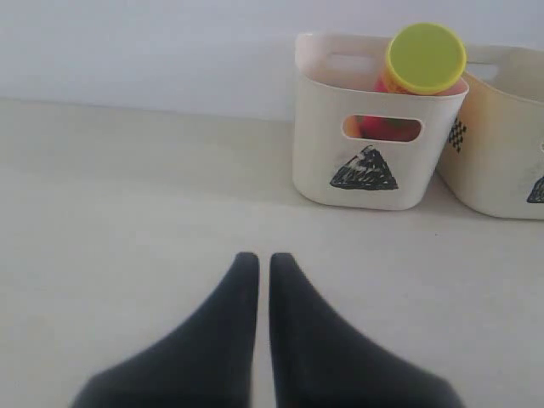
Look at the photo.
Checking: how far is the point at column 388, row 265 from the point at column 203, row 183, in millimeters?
approx 234 millimeters

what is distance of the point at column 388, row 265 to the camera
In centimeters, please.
It's roughly 39.5 centimeters from the lens.

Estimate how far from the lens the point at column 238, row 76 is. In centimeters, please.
Close to 64.4 centimeters.

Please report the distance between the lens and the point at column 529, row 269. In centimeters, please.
Maybe 40.4 centimeters.

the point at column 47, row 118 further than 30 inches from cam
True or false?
false

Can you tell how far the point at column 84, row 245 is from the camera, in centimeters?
I'd estimate 39.5 centimeters.

